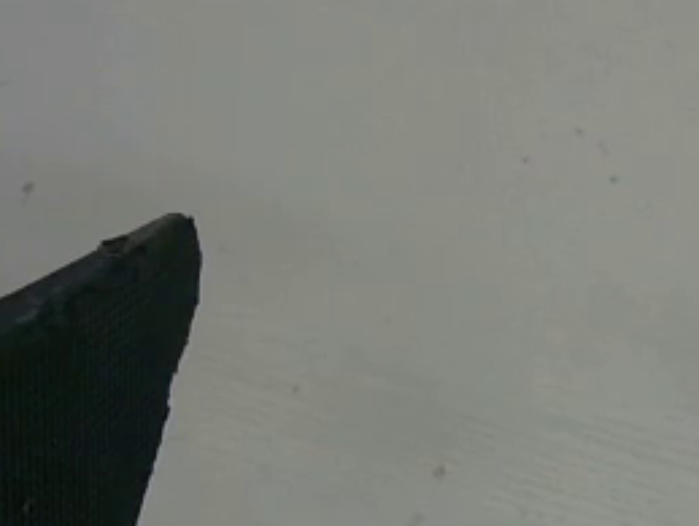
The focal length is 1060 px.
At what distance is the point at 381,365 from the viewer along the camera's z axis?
16.33 inches

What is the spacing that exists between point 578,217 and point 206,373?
0.16 meters

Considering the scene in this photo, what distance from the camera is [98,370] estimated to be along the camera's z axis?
134 mm

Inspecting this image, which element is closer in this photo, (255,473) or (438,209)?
(255,473)

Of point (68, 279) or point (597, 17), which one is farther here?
point (597, 17)

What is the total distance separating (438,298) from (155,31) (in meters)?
0.17

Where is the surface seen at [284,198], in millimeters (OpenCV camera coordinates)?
(-25, -27, 436)

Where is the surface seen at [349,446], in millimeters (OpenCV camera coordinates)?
(2, 66, 406)

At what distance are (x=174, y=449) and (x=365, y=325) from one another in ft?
0.26

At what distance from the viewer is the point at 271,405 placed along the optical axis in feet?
1.35

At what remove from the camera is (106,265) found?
13.8cm

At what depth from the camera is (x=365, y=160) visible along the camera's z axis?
1.449 feet

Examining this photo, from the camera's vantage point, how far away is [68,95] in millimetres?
450

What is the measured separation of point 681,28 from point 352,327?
204mm

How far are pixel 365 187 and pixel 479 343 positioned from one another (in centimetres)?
7.9

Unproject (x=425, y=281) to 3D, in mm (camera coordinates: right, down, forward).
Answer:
(30, 7, 425)

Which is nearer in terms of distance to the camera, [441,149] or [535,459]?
[535,459]

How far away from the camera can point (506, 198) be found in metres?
0.44

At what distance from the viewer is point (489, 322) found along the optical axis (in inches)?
16.53

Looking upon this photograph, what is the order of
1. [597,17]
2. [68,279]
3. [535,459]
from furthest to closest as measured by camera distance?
[597,17]
[535,459]
[68,279]

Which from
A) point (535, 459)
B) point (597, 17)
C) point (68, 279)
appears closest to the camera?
point (68, 279)

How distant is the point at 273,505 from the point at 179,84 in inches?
6.83

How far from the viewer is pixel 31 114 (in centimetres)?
44.8
